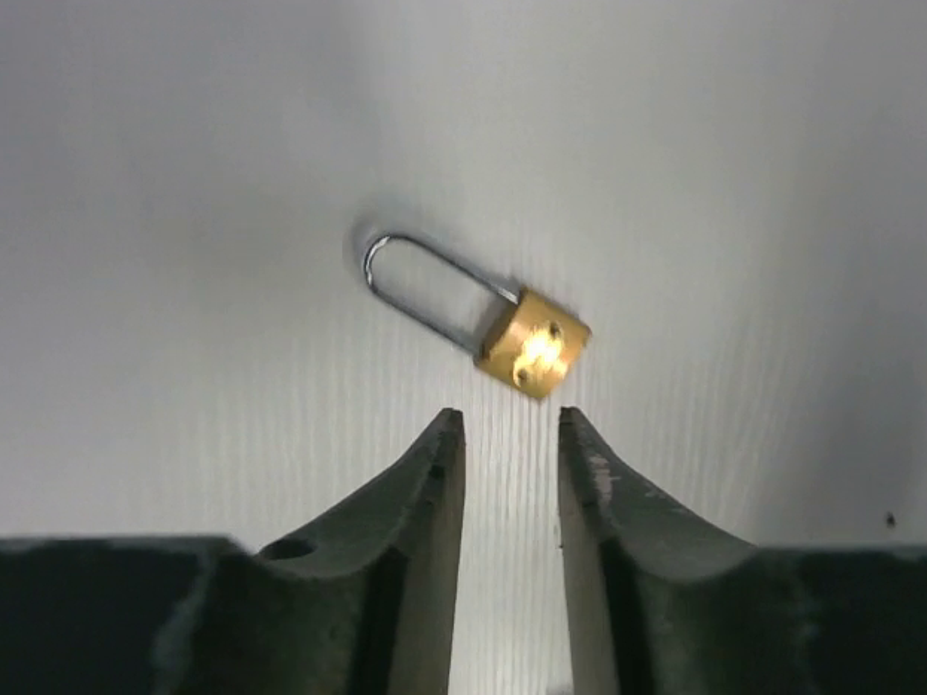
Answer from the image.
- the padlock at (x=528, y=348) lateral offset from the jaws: 5 mm right
